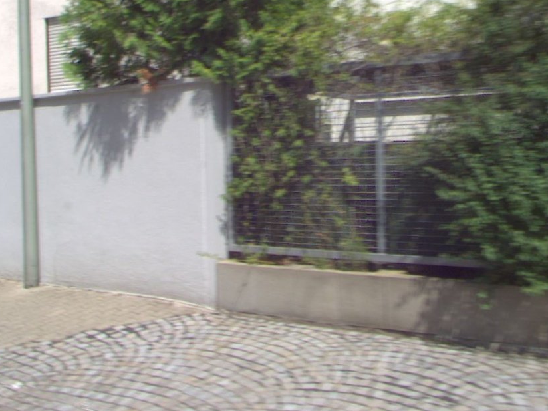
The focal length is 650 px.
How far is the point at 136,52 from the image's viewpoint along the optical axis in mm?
6158

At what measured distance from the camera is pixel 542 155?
4432mm

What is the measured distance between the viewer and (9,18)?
1096cm

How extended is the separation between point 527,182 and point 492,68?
92 centimetres

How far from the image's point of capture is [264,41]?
18.5 feet

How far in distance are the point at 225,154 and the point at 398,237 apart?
1.74 m

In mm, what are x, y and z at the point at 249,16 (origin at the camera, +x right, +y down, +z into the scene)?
(-235, -1739, 6146)

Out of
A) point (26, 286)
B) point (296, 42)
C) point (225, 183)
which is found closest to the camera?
point (296, 42)

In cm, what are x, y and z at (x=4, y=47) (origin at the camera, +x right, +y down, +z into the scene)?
(-465, -261, 1106)

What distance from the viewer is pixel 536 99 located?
4.15 metres

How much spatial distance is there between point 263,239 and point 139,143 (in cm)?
149

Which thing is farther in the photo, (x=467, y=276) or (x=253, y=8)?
(x=253, y=8)

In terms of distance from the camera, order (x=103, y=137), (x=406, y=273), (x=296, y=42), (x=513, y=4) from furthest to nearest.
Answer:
1. (x=103, y=137)
2. (x=296, y=42)
3. (x=406, y=273)
4. (x=513, y=4)

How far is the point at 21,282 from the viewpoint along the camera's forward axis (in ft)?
23.7

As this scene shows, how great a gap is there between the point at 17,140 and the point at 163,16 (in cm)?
246

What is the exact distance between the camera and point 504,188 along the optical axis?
175 inches

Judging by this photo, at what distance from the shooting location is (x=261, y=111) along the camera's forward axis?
229 inches

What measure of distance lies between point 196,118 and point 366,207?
1.72m

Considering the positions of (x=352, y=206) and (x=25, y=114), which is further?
(x=25, y=114)

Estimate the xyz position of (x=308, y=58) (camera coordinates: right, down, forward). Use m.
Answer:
(0.28, -1.18, 5.37)

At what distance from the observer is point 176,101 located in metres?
6.03

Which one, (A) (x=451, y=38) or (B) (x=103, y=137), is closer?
(A) (x=451, y=38)

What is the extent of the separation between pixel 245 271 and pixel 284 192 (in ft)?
2.46
